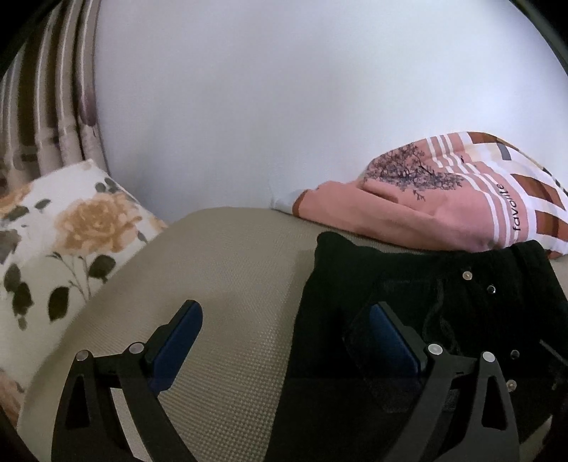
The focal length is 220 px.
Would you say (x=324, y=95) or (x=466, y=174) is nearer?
(x=466, y=174)

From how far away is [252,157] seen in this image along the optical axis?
448mm

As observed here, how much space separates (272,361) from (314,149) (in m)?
0.38

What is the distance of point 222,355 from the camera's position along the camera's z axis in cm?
15.7

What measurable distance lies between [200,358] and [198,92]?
1.674 ft

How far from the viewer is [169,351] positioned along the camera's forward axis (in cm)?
7.1

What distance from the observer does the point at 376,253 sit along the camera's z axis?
189mm

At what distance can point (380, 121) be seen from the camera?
33.9 cm

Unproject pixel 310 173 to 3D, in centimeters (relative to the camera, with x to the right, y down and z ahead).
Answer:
(5.3, -13.5, 43.5)

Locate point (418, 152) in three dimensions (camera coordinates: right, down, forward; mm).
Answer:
(252, -164, 334)

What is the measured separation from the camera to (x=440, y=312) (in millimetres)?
128

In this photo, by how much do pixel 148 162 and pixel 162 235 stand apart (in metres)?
0.34

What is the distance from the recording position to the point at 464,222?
189 mm

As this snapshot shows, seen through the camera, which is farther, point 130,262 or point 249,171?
point 249,171

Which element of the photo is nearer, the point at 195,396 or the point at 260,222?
the point at 195,396

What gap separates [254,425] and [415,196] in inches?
10.95

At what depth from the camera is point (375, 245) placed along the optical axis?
26.6cm

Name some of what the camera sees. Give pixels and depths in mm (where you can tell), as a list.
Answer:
- floral pillow (64, 242)
- curtain (46, 107)
- pale wall (284, 107): 373 mm
